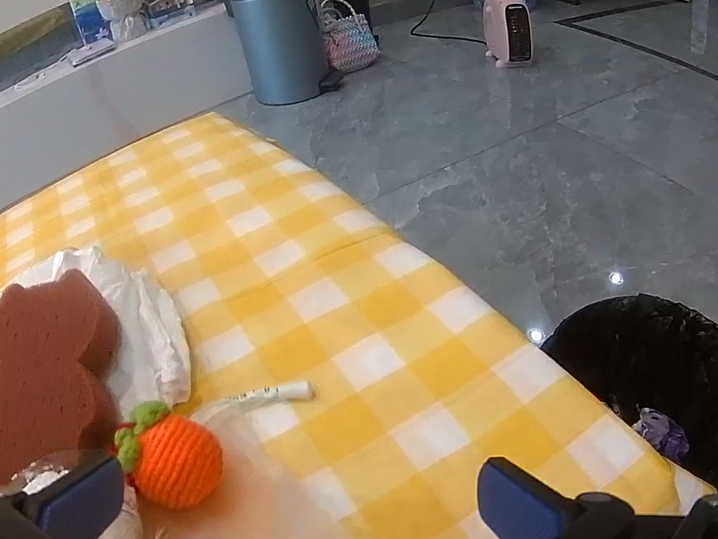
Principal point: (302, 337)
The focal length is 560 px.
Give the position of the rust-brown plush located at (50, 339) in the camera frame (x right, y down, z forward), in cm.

(-12.8, 0.4, 26.3)

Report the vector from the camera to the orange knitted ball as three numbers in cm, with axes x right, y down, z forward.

(-5.0, 5.5, 22.4)

